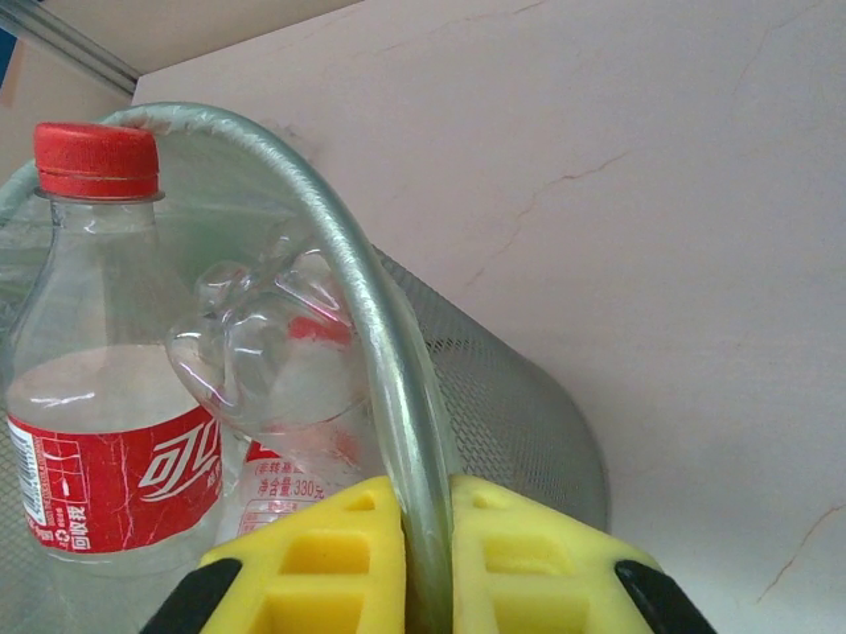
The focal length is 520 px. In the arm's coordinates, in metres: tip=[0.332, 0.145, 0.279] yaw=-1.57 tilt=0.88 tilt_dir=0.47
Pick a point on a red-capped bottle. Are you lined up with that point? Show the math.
Red-capped bottle: pixel (99, 395)
Where the gripper would land if lowered straight down: (632, 480)
Error right in the picture ≈ -0.108 m
Error up in the picture ≈ 0.025 m
Picture right, in the arm's axes = (cos(yaw), sin(yaw)) = (cos(-1.57), sin(-1.57)) = (0.001, -1.000)
Picture up, in the arm's axes = (-sin(yaw), cos(yaw)) = (1.000, 0.001)
Move = error right × picture right + error up × picture up = -0.108 × (0.001, -1.000) + 0.025 × (1.000, 0.001) = (0.025, 0.108) m
New position = tip + move = (0.332, 0.145) + (0.025, 0.108) = (0.357, 0.253) m
Distance to move = √(0.025² + 0.108²) = 0.111 m
Lined up (within 0.02 m)? 0.111 ≥ 0.02, so no
